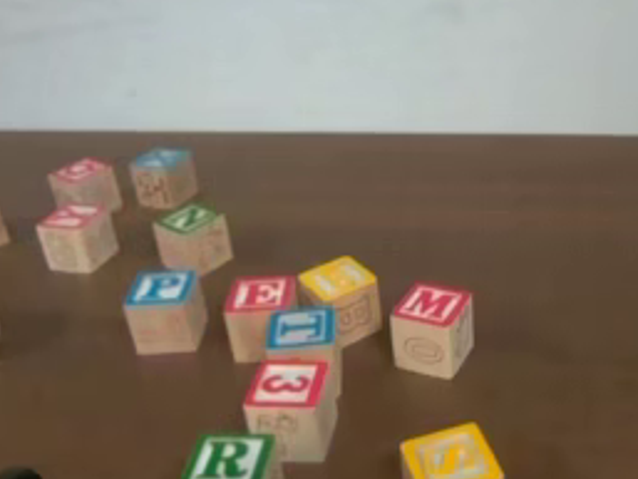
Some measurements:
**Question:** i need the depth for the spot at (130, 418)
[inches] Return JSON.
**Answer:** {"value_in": 15.3}

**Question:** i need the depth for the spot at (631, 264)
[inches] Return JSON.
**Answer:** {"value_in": 17.2}

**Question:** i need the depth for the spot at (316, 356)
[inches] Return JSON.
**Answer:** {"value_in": 14.3}

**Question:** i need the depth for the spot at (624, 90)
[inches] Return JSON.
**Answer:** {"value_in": 22.5}

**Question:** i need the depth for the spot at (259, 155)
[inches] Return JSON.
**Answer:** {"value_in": 24.9}

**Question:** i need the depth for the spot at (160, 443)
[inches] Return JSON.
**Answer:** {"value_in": 14.5}

